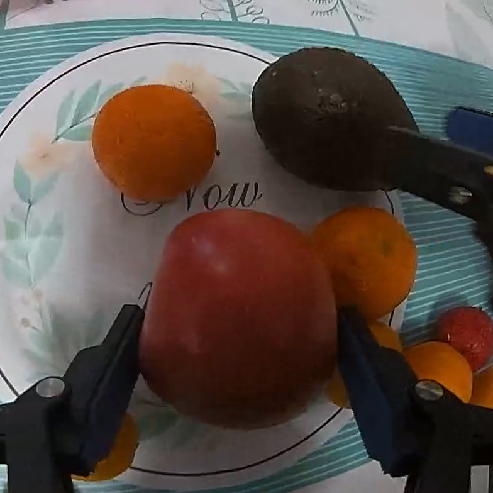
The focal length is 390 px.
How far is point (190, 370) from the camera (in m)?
0.083
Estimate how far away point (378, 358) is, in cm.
8.5
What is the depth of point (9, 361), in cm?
12.0
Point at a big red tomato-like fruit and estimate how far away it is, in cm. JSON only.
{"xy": [238, 344], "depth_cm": 8.2}
